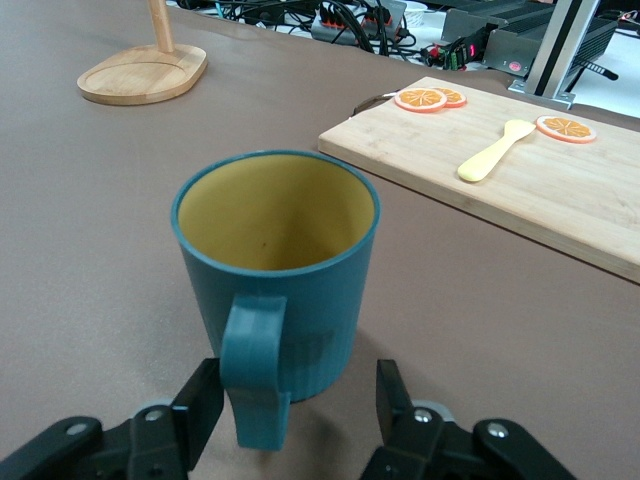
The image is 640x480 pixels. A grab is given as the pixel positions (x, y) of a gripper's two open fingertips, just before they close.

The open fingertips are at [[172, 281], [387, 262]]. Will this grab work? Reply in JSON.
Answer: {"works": true}

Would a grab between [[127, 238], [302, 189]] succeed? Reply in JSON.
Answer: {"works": false, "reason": "slips"}

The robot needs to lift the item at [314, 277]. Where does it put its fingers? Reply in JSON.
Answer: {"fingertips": [[173, 275], [385, 256]]}

